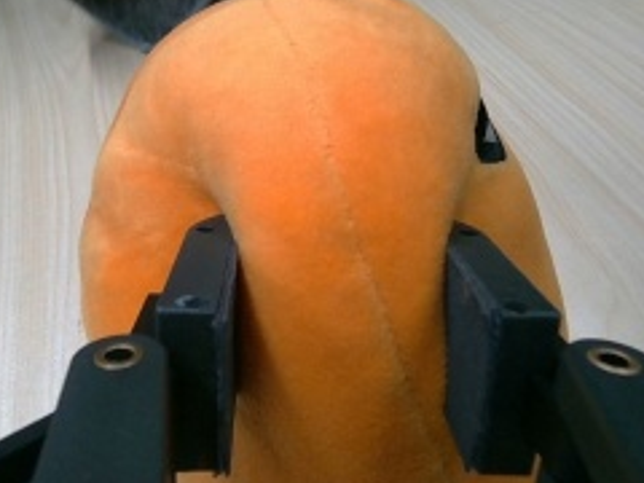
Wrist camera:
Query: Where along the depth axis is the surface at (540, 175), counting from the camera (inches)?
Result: about 10.7 inches
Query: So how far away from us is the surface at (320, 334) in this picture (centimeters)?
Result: about 8.2 centimeters
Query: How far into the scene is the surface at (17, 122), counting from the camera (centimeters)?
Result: about 31.0 centimeters
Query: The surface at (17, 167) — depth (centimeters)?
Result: about 28.4 centimeters
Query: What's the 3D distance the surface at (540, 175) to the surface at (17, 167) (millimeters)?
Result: about 255 millimeters
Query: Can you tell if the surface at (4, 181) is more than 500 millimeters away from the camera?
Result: no
